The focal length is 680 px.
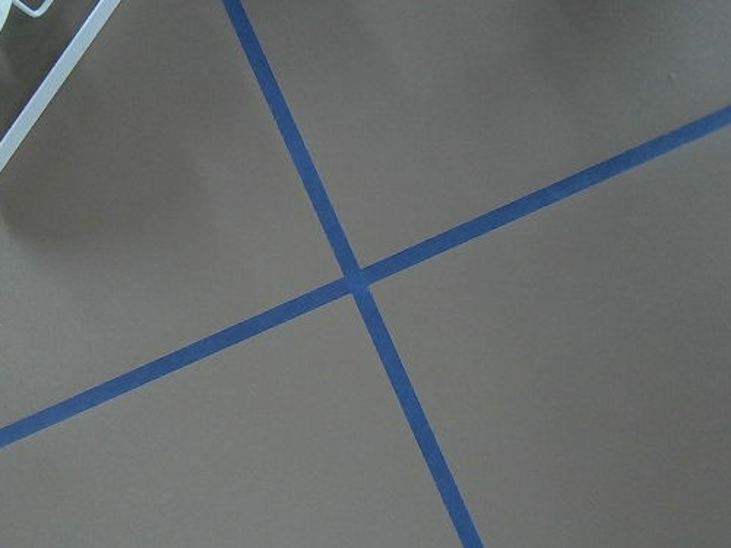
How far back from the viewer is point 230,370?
0.373 m

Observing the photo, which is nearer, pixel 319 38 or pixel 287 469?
pixel 287 469

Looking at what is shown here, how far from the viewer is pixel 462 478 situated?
14.29 inches

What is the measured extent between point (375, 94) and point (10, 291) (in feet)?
0.774

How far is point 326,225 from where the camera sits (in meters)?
0.382

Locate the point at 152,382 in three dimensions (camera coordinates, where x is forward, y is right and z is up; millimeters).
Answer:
(374, -119, -60)

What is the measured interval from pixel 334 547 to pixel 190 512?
81 mm

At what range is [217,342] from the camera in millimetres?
375

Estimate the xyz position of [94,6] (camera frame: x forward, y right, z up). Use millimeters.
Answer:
(399, -159, 156)

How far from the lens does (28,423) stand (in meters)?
0.373

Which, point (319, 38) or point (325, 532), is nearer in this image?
point (325, 532)

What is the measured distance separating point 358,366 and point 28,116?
0.238 metres

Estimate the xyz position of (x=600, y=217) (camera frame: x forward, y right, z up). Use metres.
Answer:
(0.378, 0.128, 0.031)

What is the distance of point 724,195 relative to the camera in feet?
1.239

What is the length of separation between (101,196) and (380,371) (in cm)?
18.8

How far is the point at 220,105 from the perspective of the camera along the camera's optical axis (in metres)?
0.392

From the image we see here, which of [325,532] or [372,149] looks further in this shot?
[372,149]

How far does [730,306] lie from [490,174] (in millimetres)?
146

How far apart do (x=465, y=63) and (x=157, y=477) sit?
28.8cm

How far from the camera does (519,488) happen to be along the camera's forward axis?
0.362m

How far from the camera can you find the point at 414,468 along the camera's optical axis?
36.4 cm
